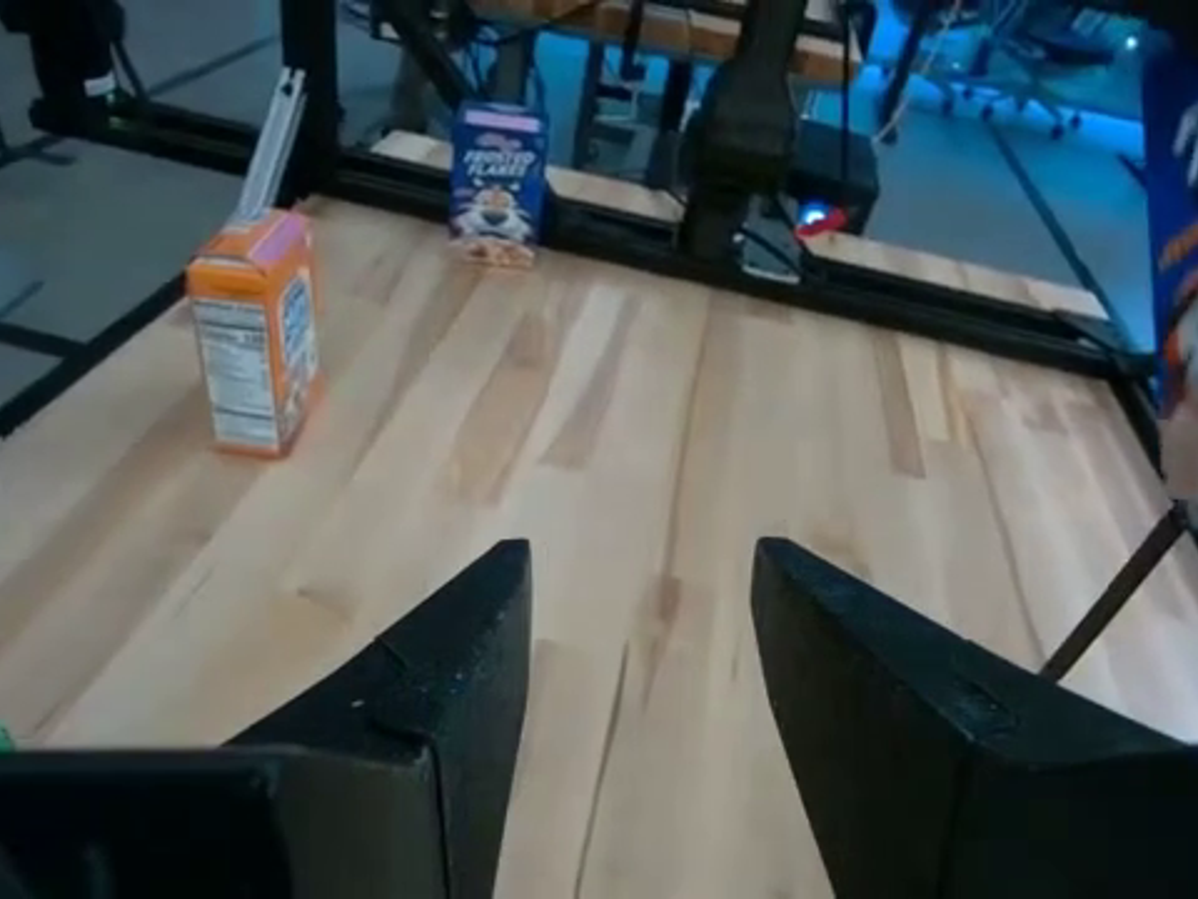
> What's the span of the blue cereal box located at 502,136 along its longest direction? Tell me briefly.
12.5 cm.
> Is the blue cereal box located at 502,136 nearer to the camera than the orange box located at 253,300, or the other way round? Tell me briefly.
It's the orange box.
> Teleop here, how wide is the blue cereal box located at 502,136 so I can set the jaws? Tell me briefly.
About 7.3 cm across.
